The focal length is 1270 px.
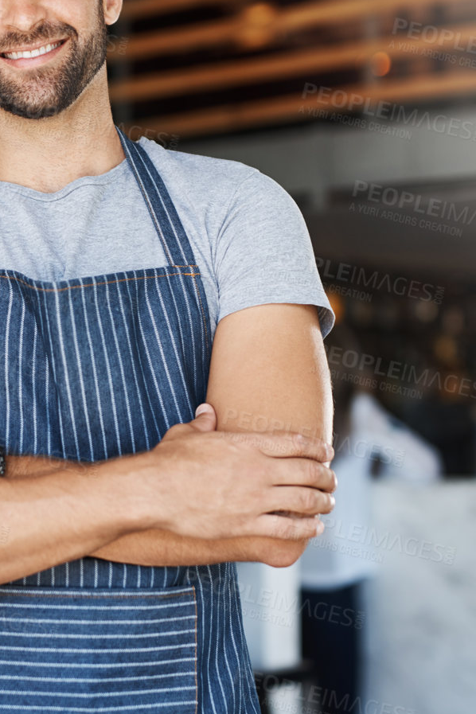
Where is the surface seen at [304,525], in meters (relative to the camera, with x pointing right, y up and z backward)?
(0.06, -0.16, -1.25)

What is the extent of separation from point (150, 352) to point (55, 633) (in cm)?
31

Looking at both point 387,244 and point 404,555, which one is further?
point 387,244

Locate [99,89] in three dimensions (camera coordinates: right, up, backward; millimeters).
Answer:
(-158, 304, -1441)

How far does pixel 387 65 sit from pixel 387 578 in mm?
1870

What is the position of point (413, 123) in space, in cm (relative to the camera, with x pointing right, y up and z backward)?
(60, 80, -442)

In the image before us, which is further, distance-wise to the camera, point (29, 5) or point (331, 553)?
point (331, 553)

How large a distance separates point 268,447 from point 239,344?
142 mm

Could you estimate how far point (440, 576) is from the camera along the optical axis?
3.82 meters

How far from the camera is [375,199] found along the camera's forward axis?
4519 mm

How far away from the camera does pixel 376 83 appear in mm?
4546

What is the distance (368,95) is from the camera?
179 inches

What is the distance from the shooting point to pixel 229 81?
194 inches

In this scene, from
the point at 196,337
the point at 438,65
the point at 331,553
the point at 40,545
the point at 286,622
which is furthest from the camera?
the point at 438,65

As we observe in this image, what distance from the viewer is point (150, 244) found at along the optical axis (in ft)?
4.58

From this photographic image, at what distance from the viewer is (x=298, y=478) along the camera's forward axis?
1.24 m

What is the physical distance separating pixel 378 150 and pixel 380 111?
154 millimetres

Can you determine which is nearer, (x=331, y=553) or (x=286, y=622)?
(x=286, y=622)

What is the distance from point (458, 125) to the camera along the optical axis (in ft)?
14.2

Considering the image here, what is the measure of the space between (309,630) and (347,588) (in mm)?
171

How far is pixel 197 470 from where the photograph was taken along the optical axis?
1190 millimetres

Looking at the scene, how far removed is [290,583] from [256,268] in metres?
1.93

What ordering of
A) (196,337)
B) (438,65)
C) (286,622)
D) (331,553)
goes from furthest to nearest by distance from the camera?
(438,65) > (331,553) > (286,622) > (196,337)
